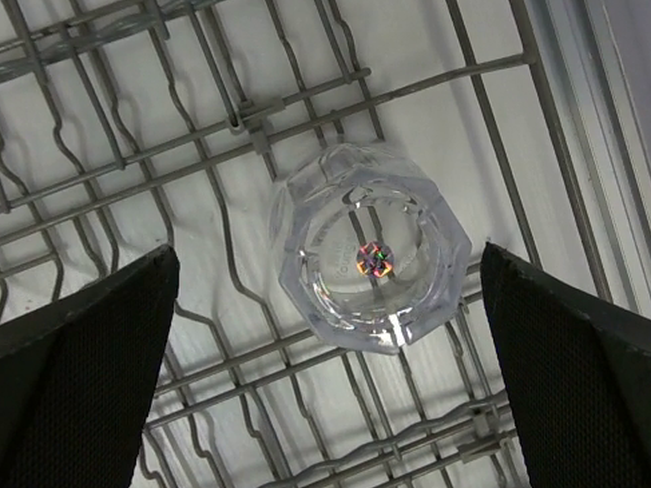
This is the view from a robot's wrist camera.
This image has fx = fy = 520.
From the fingertips, the distance to the tines @ column 108, row 142 comes to 152 millimeters.
